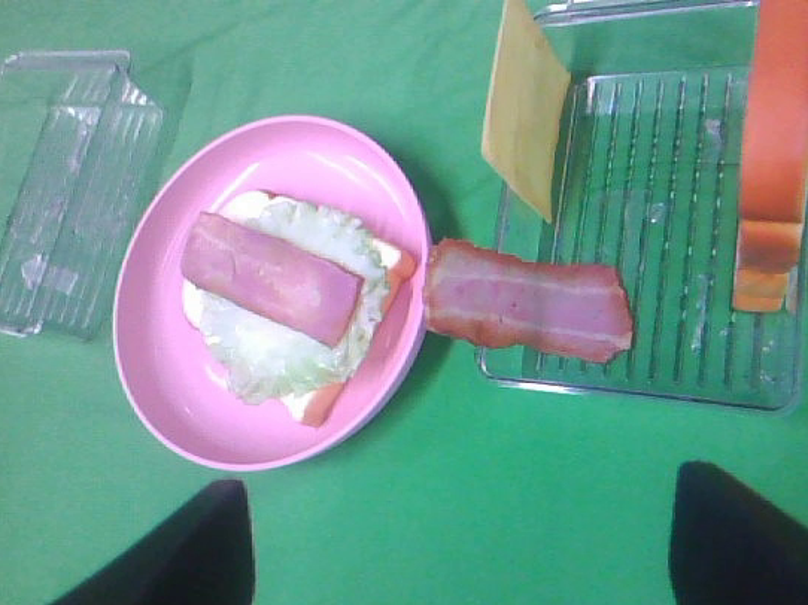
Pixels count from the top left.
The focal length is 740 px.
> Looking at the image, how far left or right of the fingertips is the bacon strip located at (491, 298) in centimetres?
right 2.3
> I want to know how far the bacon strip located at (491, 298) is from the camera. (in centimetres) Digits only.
33.8
